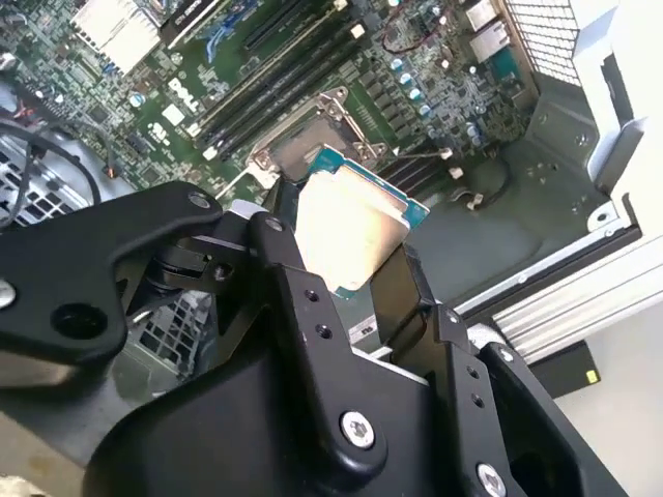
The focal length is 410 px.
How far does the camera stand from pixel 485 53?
27.9 cm

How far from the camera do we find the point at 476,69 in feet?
1.00

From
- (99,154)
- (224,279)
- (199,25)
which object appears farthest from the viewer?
(99,154)

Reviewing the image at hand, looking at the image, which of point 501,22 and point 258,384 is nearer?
point 258,384

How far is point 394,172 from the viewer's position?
35.1cm

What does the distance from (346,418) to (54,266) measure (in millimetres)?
54

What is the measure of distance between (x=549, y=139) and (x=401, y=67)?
0.12 m

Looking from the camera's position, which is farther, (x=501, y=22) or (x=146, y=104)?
(x=146, y=104)

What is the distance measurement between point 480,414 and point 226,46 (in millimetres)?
302

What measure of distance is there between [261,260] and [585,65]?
18.3cm

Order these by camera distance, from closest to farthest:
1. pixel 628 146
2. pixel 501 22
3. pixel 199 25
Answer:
pixel 628 146, pixel 199 25, pixel 501 22

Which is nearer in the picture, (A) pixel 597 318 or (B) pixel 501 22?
(B) pixel 501 22

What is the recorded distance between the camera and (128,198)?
9.1 cm

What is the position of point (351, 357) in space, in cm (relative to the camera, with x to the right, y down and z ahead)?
(0.4, 2.1, 7.8)

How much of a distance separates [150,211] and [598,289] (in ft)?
1.66

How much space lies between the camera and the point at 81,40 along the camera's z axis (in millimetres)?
295

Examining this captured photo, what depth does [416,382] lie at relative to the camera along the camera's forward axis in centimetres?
9.2

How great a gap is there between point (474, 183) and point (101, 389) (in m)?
0.32

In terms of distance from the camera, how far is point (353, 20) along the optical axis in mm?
281

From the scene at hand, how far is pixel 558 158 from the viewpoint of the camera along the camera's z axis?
9.96 inches

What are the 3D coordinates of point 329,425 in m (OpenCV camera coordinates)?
(0.000, 0.027, 0.062)

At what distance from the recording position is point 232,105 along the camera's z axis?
318 mm

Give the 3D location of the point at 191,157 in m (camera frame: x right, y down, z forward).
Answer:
(-0.117, -0.076, 0.343)
